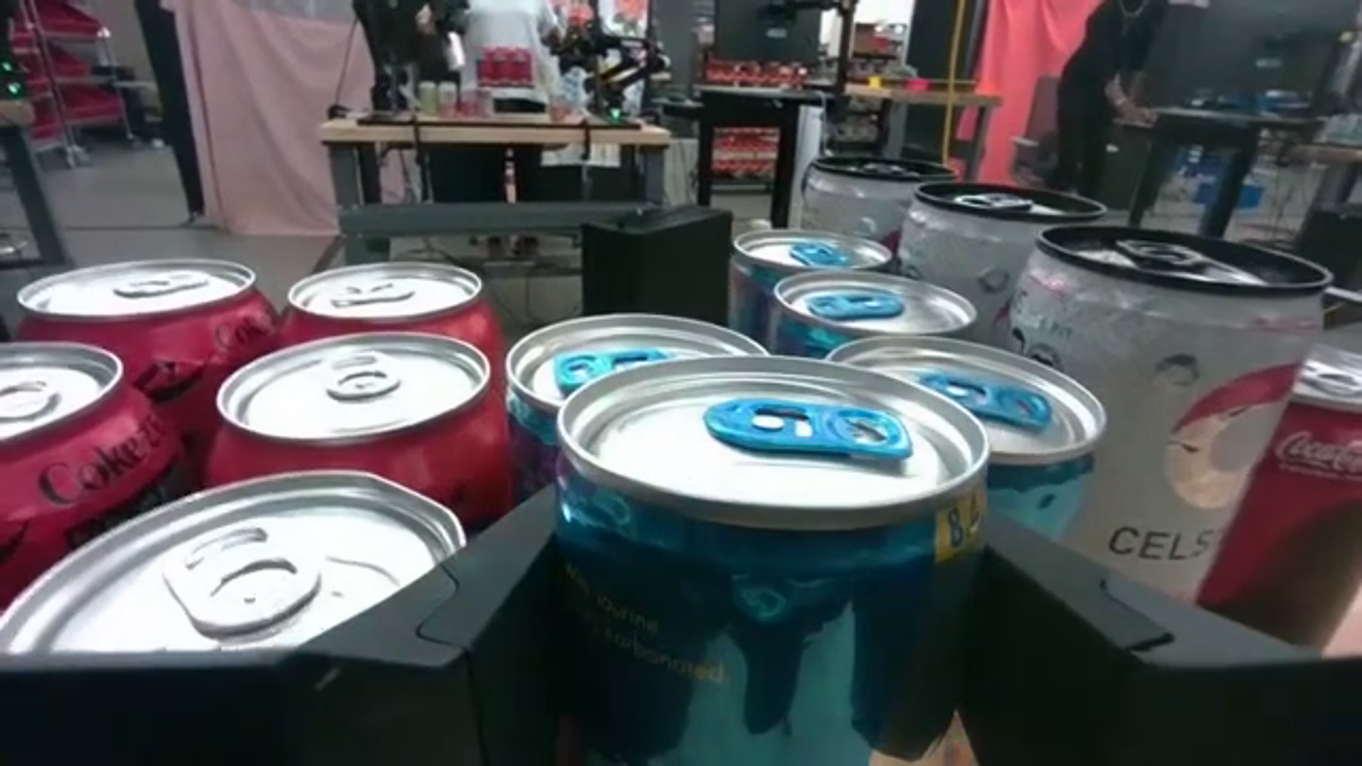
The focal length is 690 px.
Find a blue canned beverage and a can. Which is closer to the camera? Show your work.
Blue canned beverage: pixel (773, 475), depth: about 7.4 cm
Can: pixel (1175, 318), depth: about 13.1 cm
Comparison: 7.4 < 13.1
Answer: blue canned beverage
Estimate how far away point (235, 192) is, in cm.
403.7
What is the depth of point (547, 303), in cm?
308.5
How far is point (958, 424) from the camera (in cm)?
8.4
